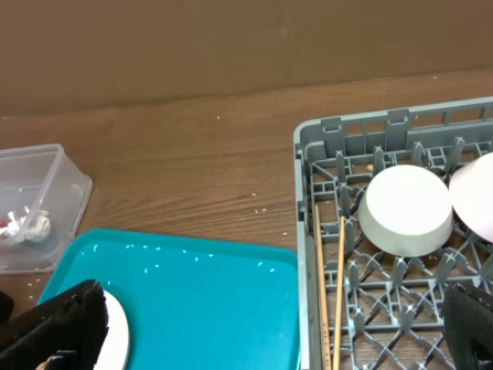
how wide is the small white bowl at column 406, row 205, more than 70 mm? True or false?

true

